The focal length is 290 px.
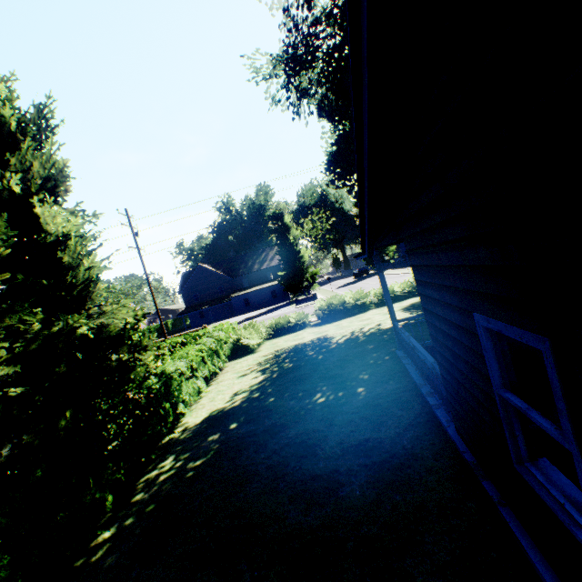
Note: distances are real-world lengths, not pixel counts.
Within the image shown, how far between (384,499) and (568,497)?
2.49 metres

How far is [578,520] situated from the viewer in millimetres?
2143

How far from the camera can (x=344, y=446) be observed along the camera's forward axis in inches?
227

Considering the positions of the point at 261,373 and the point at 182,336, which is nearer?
the point at 261,373

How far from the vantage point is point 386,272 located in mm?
48406

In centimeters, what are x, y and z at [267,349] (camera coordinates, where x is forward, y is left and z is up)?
(1664, 133, -335)

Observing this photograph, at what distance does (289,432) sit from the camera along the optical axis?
6.93 m

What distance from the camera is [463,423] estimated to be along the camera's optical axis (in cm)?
436

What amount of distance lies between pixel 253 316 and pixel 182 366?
29463mm

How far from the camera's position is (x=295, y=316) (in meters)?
20.3

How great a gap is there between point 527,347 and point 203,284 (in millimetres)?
56285

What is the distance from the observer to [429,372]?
6230 mm

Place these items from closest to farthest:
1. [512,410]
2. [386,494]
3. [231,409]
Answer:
[512,410] < [386,494] < [231,409]

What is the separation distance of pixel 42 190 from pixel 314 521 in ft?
35.1

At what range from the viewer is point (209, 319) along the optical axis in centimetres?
5703

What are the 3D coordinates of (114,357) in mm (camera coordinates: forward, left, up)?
(9430, 5731, -2166)

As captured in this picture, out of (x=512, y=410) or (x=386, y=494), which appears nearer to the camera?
(x=512, y=410)

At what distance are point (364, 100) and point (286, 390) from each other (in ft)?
28.5

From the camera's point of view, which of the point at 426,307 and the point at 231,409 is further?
the point at 231,409

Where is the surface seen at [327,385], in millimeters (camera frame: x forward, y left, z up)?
(9062, -1147, -2931)

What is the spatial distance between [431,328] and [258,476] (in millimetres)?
4267

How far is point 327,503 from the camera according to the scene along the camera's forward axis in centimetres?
450

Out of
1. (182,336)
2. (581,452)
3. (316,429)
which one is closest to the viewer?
(581,452)
